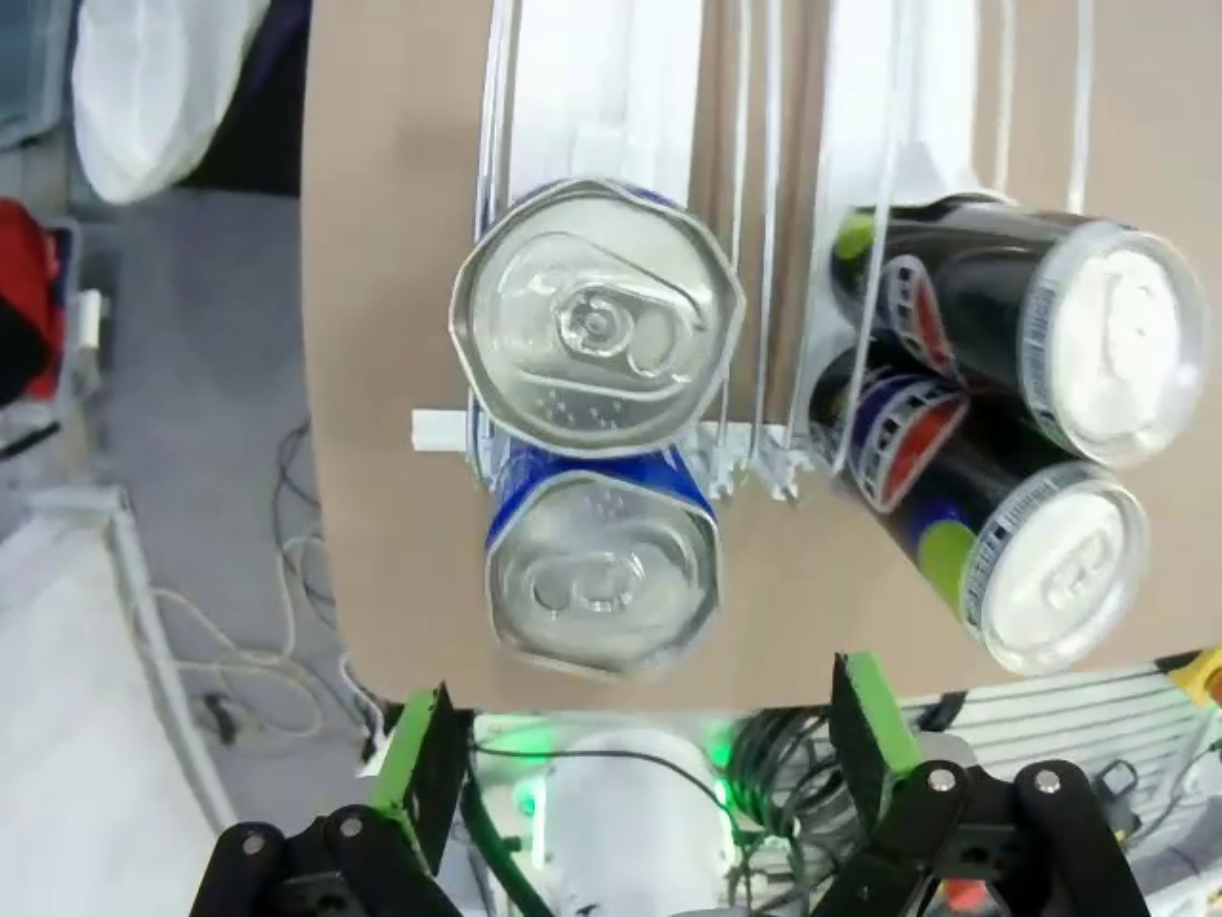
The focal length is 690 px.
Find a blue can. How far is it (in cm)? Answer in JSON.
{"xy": [604, 545], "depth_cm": 13.6}
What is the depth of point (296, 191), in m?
0.710
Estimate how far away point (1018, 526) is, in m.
0.141
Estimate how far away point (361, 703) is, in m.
1.440
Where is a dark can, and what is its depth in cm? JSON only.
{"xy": [1020, 530], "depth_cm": 14.0}
